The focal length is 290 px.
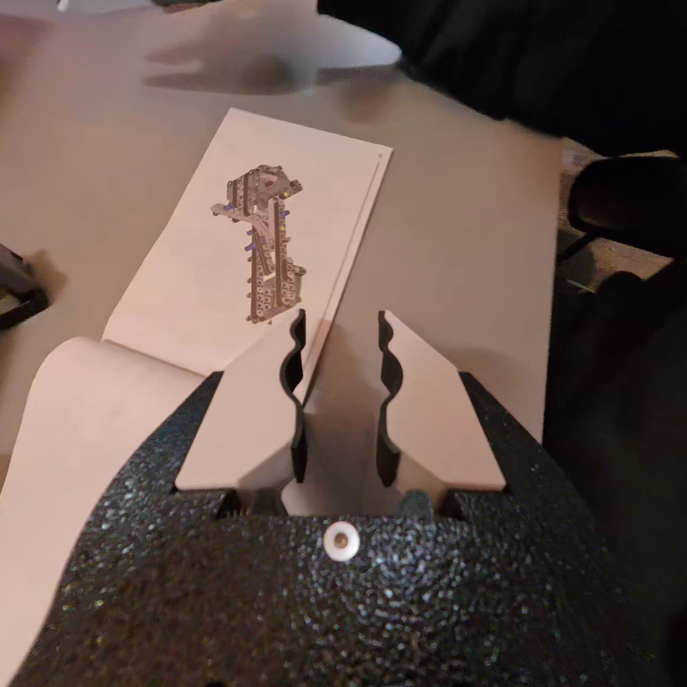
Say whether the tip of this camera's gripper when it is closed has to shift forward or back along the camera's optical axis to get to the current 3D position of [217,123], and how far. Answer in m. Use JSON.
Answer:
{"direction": "forward", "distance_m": 0.063}

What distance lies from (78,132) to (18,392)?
7.52 inches

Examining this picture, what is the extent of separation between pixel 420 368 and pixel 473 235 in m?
0.14

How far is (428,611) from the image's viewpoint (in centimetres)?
4.2

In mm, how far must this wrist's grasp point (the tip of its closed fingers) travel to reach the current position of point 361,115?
171

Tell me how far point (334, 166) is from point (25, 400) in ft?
0.79

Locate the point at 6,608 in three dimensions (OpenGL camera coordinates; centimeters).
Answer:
(-16.6, -13.0, -14.2)

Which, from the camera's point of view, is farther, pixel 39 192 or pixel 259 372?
pixel 39 192

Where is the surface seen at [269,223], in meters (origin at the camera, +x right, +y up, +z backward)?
(-0.050, 0.081, -0.195)

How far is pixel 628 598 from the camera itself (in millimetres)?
137

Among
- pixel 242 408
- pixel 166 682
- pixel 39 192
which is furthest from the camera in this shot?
pixel 39 192

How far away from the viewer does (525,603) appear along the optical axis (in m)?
0.04

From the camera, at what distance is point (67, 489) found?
0.15 m

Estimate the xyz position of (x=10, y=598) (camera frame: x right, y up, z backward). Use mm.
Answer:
(-165, -126, -142)

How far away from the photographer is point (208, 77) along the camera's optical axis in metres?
0.23

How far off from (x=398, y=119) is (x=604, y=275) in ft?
3.64

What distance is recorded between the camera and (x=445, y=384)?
0.09 m

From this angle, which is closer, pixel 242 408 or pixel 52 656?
pixel 52 656

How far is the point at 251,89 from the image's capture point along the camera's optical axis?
0.22 meters

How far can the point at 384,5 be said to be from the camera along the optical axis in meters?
0.19

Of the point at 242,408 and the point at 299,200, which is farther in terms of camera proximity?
the point at 299,200

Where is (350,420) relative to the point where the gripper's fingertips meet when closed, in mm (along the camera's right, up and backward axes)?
(4, -58, -12)

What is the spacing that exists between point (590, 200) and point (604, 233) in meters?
0.03

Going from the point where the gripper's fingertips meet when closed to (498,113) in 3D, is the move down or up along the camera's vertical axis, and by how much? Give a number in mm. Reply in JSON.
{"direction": "up", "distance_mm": 157}

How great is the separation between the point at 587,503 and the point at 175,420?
199mm

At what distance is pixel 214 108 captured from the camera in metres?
0.22

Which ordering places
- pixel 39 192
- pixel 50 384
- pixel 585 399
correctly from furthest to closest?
pixel 39 192
pixel 585 399
pixel 50 384
